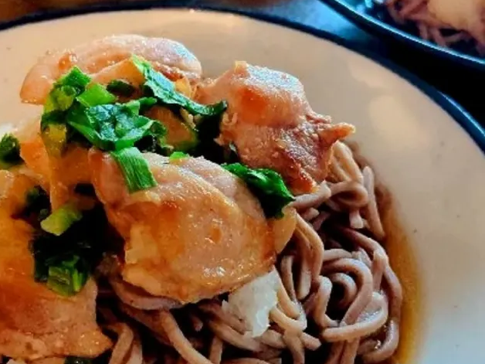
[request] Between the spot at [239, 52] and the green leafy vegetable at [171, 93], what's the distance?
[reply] Straight line: 7 cm.
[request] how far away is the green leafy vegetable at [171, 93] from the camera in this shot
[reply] Roughly 39 cm.
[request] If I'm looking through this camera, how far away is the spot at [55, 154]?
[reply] The camera is 37 cm from the spot at [55, 154].
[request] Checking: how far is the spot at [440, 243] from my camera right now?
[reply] Depth: 39 cm.
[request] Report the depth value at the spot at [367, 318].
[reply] The spot at [367, 318] sits about 39 cm away.
